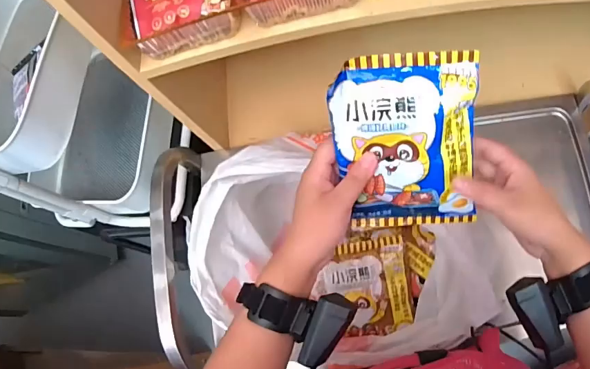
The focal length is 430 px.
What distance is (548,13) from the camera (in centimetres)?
70.1

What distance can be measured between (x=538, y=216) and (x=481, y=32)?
558 mm

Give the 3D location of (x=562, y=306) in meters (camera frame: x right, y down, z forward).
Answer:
(0.228, 0.109, 0.304)

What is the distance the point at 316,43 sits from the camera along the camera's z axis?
80.9 cm

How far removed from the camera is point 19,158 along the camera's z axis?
46.2 cm

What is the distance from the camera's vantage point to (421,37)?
30.63 inches

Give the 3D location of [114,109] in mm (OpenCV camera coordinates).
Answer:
(-414, -165, 893)

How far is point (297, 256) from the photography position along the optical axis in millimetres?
357

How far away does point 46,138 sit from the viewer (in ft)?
1.524

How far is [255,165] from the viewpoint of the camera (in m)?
0.496

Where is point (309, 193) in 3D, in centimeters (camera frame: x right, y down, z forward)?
(1.3, 0.8, 36.5)

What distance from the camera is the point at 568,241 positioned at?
0.990ft

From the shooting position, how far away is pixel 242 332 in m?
0.353
